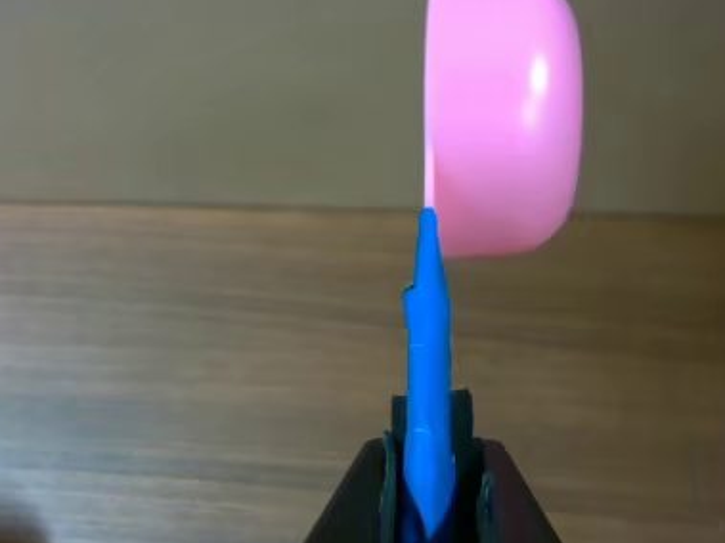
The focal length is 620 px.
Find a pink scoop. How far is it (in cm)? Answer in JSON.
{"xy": [505, 79], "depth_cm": 13.2}
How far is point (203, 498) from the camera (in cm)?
39.5
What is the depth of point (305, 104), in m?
0.46
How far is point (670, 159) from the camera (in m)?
0.50
